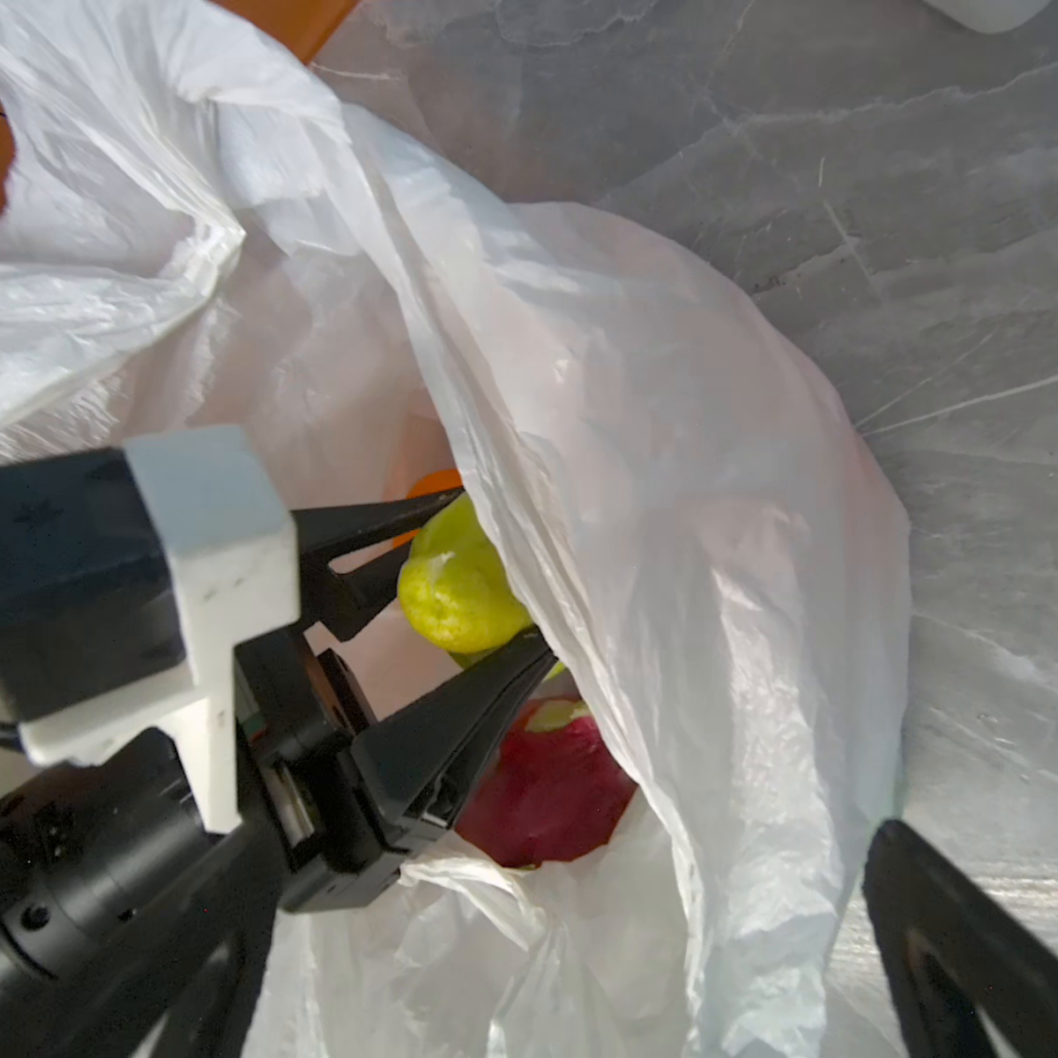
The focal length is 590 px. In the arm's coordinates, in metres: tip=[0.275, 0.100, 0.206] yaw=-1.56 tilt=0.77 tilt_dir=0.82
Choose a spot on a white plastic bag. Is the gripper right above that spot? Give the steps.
White plastic bag: pixel (234, 258)
Going straight down, the gripper lands at: (663, 775)
Error right in the picture ≈ -0.134 m
Error up in the picture ≈ 0.128 m
Picture right, in the arm's axes = (cos(yaw), sin(yaw)) = (cos(-1.56), sin(-1.56)) = (0.011, -1.000)
Picture up, in the arm's axes = (-sin(yaw), cos(yaw)) = (1.000, 0.011)
Move = error right × picture right + error up × picture up = -0.134 × (0.011, -1.000) + 0.128 × (1.000, 0.011) = (0.127, 0.135) m
Target = tip + move = (0.275, 0.100) + (0.127, 0.135) = (0.402, 0.235) m
Length of the move = √(0.127² + 0.135²) = 0.185 m
Lined up (within 0.02 m)? 0.185 ≥ 0.02, so no
